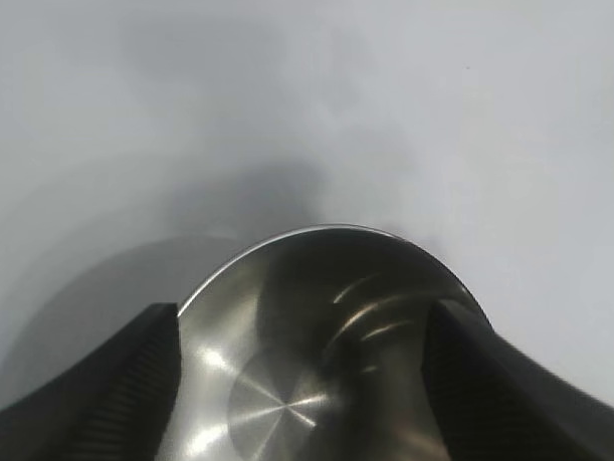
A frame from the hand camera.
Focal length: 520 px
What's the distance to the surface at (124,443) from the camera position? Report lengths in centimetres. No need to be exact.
The camera is 9 centimetres from the surface at (124,443).

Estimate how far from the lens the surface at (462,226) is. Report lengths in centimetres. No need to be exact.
40 centimetres or so.

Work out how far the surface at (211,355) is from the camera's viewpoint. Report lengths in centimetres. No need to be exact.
Close to 29 centimetres.

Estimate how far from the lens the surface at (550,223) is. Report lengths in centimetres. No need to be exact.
Roughly 43 centimetres from the viewpoint.

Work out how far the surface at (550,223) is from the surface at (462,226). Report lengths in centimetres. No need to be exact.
My estimate is 9 centimetres.

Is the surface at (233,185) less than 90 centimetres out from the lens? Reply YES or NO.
YES.

